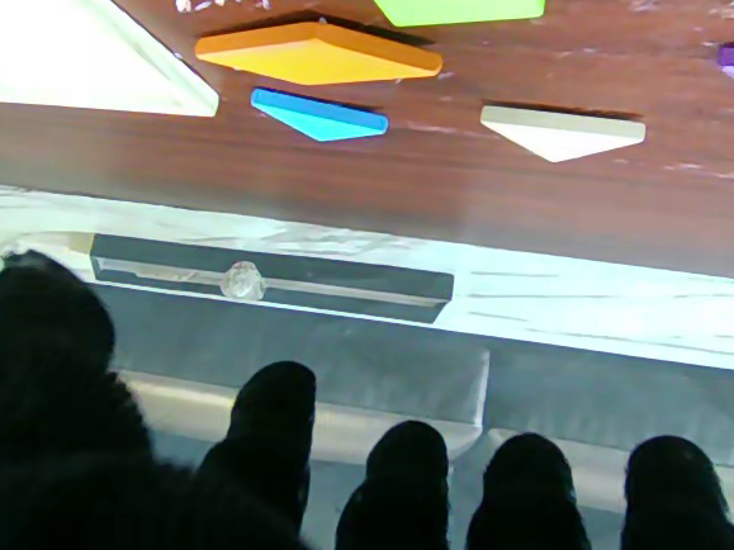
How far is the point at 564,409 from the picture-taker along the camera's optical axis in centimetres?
61.1

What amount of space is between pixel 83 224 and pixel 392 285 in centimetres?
32.2

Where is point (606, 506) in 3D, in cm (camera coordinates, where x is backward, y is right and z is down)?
(-59.0, 20.1, 19.4)

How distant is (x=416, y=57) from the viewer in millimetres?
252

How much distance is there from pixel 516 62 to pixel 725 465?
466mm

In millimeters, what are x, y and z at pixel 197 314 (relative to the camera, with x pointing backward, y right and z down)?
(-695, -172, 39)

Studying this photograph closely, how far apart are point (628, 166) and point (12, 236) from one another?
2.013ft

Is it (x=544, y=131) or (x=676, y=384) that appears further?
(x=676, y=384)

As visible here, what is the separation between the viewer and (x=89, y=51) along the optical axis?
0.274 metres

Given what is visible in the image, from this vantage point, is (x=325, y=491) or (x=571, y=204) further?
(x=325, y=491)

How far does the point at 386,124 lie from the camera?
32.7cm

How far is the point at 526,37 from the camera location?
23.6 centimetres

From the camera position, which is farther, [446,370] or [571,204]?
[446,370]

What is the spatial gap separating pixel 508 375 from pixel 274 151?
325 mm

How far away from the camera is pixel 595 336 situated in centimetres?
60.6

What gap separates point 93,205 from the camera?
68.2 centimetres

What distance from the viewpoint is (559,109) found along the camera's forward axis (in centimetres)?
29.0

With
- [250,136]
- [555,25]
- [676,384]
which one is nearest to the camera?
[555,25]

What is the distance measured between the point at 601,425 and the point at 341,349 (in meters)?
0.239

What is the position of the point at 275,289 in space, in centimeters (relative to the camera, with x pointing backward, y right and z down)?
(-67.6, -9.0, 1.3)

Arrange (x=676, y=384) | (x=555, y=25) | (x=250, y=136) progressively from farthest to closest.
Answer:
(x=676, y=384) > (x=250, y=136) > (x=555, y=25)

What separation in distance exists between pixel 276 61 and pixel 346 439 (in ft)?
1.454

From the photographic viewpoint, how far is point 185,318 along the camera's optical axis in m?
0.697
